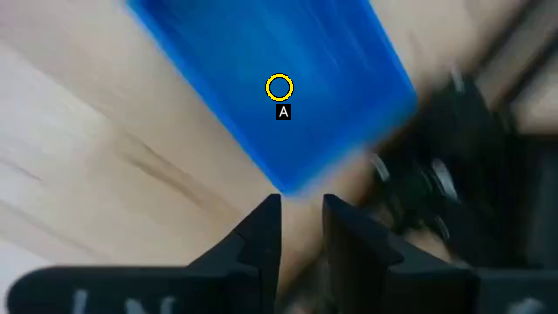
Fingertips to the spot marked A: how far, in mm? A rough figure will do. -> Roughly 150mm.
